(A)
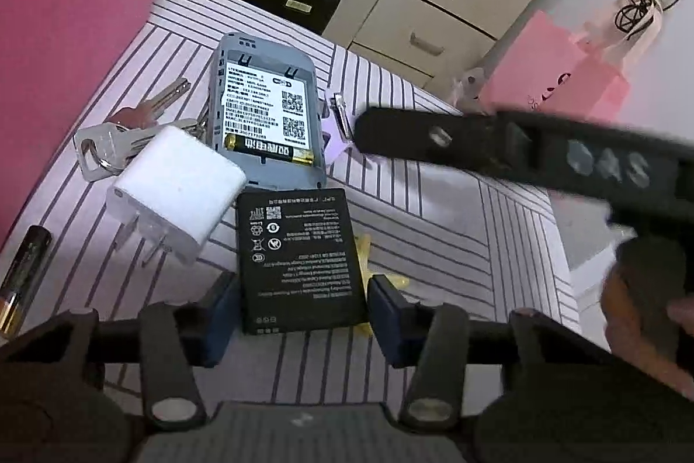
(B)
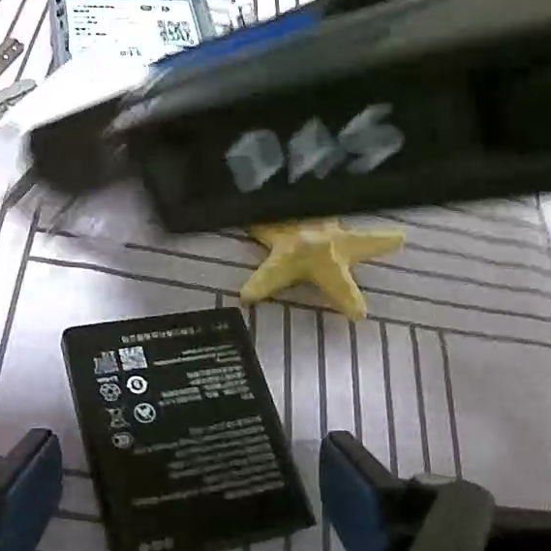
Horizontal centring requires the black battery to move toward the right.
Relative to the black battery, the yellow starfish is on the right in the image.
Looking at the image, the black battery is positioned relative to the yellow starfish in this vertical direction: down.
